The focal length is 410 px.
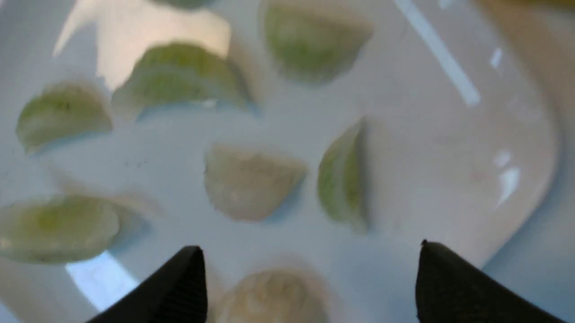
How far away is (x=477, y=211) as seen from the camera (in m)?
0.175

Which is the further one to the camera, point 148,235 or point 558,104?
point 148,235

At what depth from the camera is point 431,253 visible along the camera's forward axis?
0.347ft

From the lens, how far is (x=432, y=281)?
0.104 meters

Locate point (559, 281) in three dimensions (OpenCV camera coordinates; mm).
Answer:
(118, 51, 183)

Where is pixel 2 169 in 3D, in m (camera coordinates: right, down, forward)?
(-0.149, 0.000, 0.208)

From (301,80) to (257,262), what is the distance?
8.8cm

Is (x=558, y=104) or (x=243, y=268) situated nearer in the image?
(x=558, y=104)

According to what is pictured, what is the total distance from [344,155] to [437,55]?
5.6 centimetres

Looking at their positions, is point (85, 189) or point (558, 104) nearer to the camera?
point (558, 104)

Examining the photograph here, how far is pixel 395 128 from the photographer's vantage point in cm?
17.7

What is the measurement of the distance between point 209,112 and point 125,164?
50 mm

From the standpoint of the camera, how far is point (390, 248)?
18.4 cm

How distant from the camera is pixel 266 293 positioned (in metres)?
0.193

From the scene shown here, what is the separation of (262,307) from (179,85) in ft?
0.360

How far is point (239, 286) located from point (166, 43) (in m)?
0.119

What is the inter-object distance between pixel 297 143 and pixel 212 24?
0.065 meters

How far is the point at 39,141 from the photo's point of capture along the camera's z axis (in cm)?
20.4

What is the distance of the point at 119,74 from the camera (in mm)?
194

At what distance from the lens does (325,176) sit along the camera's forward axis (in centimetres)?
18.4

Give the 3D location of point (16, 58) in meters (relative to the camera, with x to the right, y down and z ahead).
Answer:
(-0.137, -0.054, 0.200)
